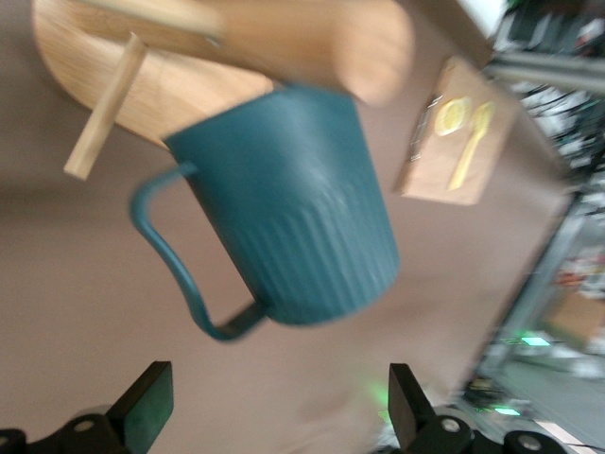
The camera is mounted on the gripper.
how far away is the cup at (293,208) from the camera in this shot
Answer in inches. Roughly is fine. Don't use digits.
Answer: Six inches.
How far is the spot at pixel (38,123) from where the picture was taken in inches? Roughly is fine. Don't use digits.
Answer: Eleven inches.
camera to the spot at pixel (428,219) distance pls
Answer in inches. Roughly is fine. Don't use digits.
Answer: Thirty-one inches.
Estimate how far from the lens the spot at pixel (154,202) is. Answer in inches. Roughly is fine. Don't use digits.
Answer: Fifteen inches.
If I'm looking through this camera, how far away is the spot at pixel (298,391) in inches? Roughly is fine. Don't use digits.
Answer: Twenty-nine inches.
